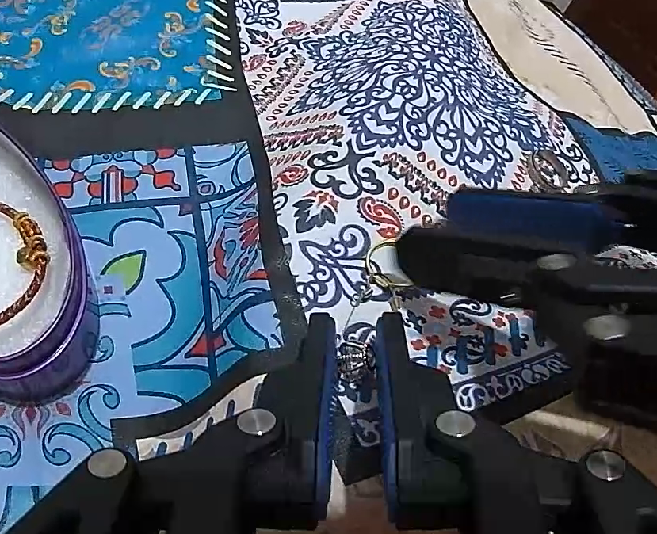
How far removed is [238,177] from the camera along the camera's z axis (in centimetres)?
19.6

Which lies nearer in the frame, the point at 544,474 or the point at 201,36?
the point at 544,474

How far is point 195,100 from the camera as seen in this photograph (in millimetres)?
218

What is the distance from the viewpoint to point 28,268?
0.421 ft

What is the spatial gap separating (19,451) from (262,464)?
9.5cm

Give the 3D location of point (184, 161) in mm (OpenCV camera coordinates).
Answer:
(-61, -43, 196)

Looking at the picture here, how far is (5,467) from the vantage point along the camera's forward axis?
0.374 ft

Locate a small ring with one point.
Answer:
(352, 353)

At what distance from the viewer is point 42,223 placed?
0.446ft

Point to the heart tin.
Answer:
(72, 282)

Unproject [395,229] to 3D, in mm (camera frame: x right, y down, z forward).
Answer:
(23, -13, 163)

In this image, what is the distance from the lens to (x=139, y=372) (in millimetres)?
147

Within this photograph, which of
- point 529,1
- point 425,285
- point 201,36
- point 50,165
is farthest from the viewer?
point 529,1

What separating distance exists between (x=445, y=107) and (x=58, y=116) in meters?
0.175

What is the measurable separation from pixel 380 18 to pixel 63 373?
0.232m

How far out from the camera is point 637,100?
340 mm

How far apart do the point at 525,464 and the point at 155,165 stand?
17.6 centimetres

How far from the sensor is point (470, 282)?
0.390ft
